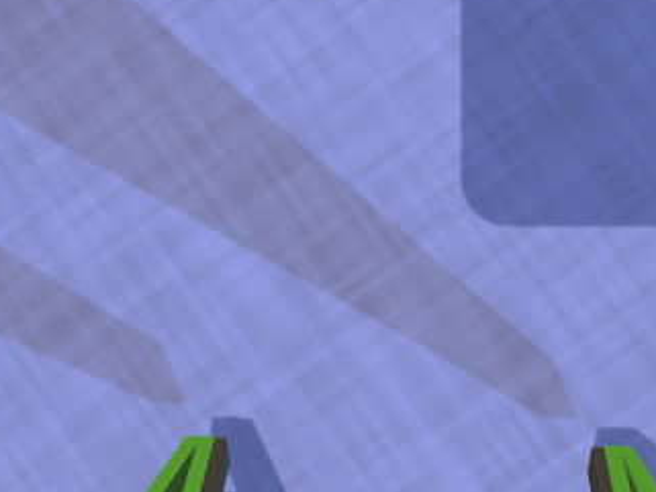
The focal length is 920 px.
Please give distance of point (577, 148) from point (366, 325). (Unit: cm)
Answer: about 3.8 cm
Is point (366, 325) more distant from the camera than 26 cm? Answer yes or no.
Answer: no
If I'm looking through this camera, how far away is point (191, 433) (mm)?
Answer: about 131 mm
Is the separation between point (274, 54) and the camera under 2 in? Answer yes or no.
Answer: no
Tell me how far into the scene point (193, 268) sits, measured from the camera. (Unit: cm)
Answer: about 13.0 cm
